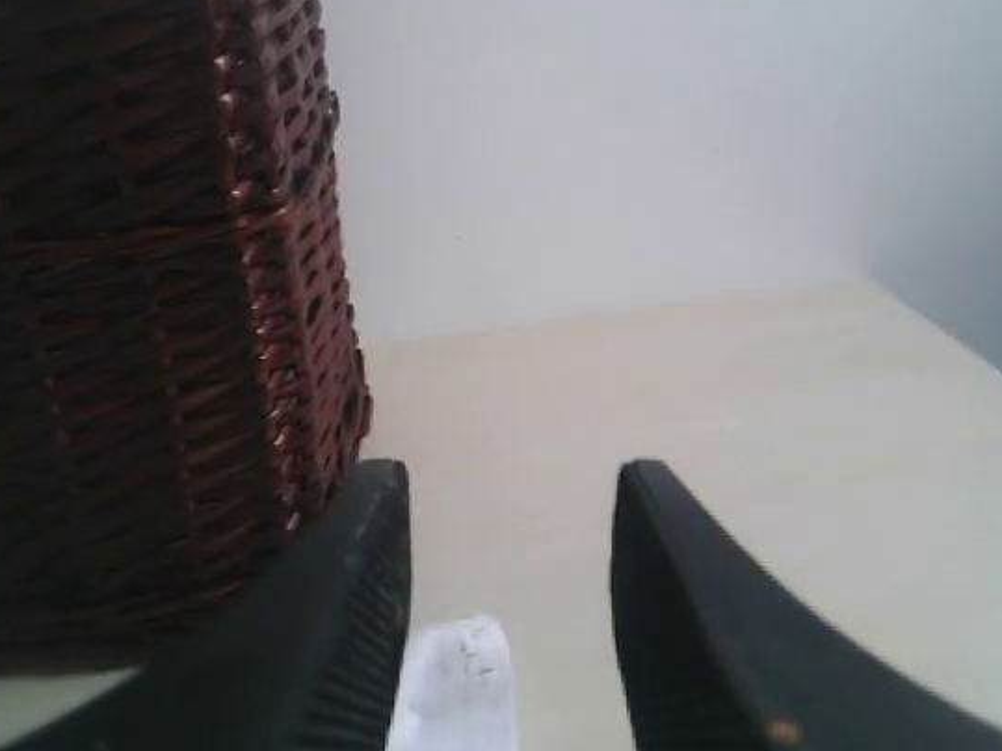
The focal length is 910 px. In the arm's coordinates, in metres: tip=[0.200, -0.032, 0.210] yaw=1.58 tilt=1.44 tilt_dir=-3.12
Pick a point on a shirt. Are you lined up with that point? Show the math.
Shirt: at (458, 679)
Going straight down, the gripper lands: below the picture
Offset right in the picture ≈ -0.036 m
Offset up in the picture ≈ 0.168 m
Picture right, in the arm's axes = (cos(yaw), sin(yaw)) = (cos(1.58), sin(1.58)) = (-0.009, 1.000)
Picture up, in the arm's axes = (-sin(yaw), cos(yaw)) = (-1.000, -0.009)
Move = offset right · picture right + offset up · picture up = -0.036 · (-0.009, 1.000) + 0.168 · (-1.000, -0.009) = (-0.168, -0.038) m
New position = tip + move = (0.200, -0.032) + (-0.168, -0.038) = (0.032, -0.070) m
Length of the move = √((-0.168)² + (-0.038)²) = 0.172 m
Lined up (within 0.02 m)? 0.172 ≥ 0.02, so no
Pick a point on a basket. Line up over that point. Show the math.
Basket: at (105, 233)
Going straight down, the gripper lands: below the picture
Offset right in the picture ≈ -0.151 m
Offset up in the picture ≈ 0.215 m
Picture right, in the arm's axes = (cos(yaw), sin(yaw)) = (cos(1.58), sin(1.58)) = (-0.009, 1.000)
Picture up, in the arm's axes = (-sin(yaw), cos(yaw)) = (-1.000, -0.009)
Move = offset right · picture right + offset up · picture up = -0.151 · (-0.009, 1.000) + 0.215 · (-1.000, -0.009) = (-0.214, -0.153) m
New position = tip + move = (0.200, -0.032) + (-0.214, -0.153) = (-0.014, -0.185) m
Length of the move = √((-0.214)² + (-0.153)²) = 0.263 m
Lined up already (within 0.02 m)? 0.263 ≥ 0.02, so no
